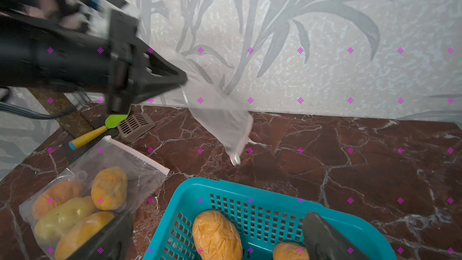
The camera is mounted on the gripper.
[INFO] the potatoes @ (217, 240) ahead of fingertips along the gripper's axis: 87 millimetres
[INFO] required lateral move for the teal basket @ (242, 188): right
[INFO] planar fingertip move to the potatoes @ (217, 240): left: 0 millimetres, down: 163 millimetres
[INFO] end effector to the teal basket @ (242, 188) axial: 124 millimetres
